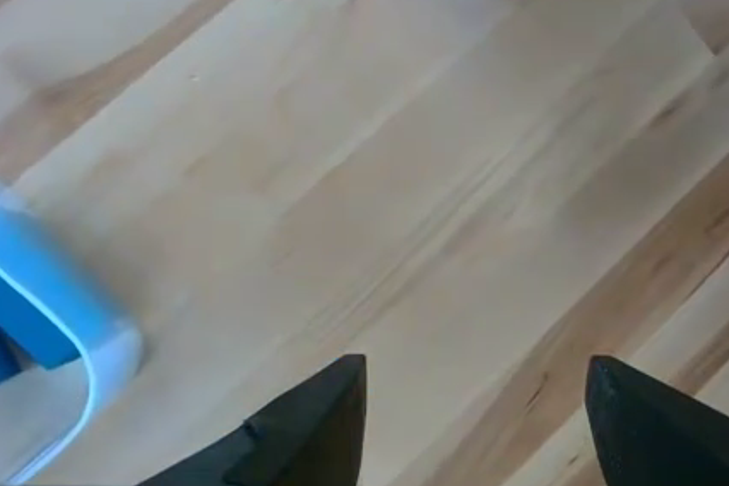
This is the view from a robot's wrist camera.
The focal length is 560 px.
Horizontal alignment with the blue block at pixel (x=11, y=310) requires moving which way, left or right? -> Left.
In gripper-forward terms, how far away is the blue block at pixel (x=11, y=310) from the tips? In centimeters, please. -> 10.5 centimeters along the approach axis.
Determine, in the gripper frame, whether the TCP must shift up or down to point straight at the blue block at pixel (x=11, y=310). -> You'd move down.
